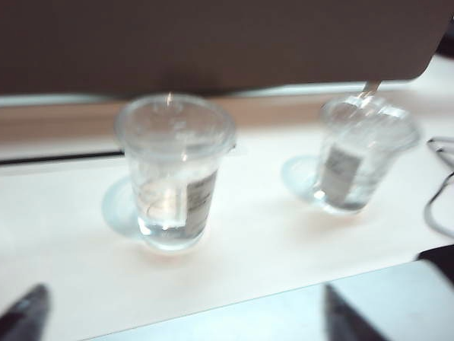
Input: Project the fingertip-to-laptop lid seen at x=286, y=319 vector onto the approach axis: how long is it? Roughly is fine.
Output: 0.10 m
Input: Operator question: is the laptop lid seen at x=286, y=319 to the gripper's left in this view? Yes or no?
Output: no
Input: How far in the gripper's pointing direction does the coffee cup seen at x=173, y=174 lie beyond the fingertips? Roughly is fine.
Output: 0.15 m
Input: The gripper must shift which way to line up with the coffee cup seen at x=173, y=174, left or right?
Output: left
